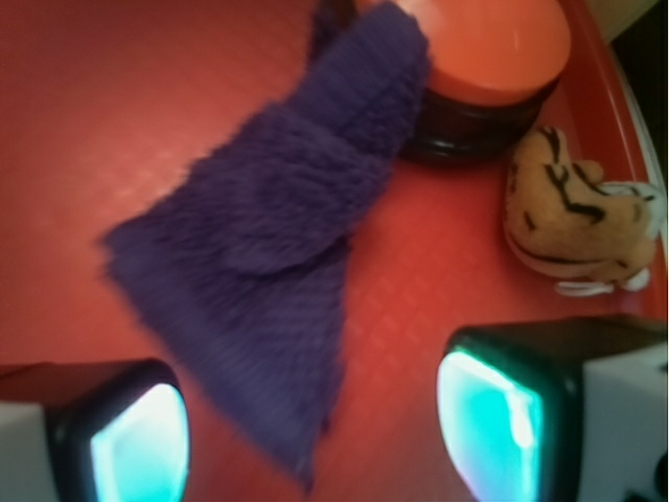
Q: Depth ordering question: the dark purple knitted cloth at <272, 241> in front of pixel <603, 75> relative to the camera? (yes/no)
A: Yes.
